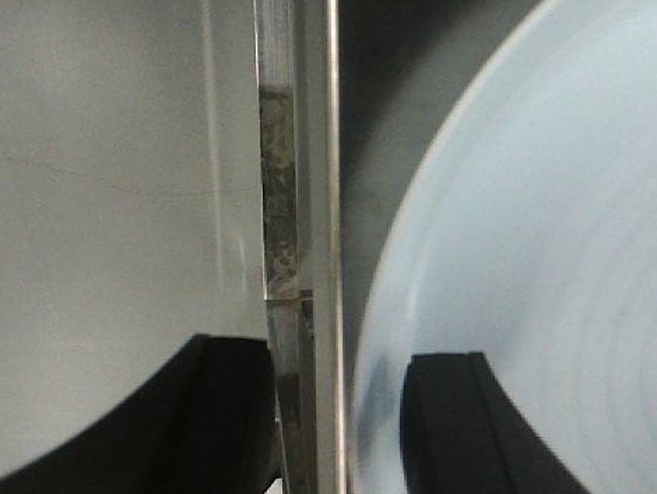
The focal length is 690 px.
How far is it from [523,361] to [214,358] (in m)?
0.064

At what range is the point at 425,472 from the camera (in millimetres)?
90

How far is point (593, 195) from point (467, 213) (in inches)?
1.00

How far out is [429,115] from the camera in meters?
0.126

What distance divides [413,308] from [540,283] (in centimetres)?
2.6

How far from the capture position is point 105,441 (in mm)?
84

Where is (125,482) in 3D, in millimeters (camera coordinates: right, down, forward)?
(-22, 25, 75)

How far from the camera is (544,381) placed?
0.139 meters

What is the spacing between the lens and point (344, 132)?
0.400 ft

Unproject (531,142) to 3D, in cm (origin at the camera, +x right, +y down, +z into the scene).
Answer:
(3.8, -2.0, 12.9)

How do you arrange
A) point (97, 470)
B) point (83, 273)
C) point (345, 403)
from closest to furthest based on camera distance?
point (97, 470)
point (345, 403)
point (83, 273)

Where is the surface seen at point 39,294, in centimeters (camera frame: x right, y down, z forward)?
(-36.4, 6.0, 87.9)

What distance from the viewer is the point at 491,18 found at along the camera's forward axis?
12.5 cm

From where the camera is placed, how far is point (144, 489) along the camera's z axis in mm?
76

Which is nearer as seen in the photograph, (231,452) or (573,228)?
(231,452)

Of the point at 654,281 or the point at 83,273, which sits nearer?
the point at 654,281

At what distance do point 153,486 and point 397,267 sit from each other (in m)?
0.064

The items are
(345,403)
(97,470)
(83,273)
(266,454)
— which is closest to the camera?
(97,470)

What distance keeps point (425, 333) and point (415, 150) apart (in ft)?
0.113

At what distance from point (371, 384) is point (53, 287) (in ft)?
2.734

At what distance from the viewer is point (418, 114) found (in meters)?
0.126

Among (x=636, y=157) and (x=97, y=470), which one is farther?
(x=636, y=157)

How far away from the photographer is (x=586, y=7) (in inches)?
4.92
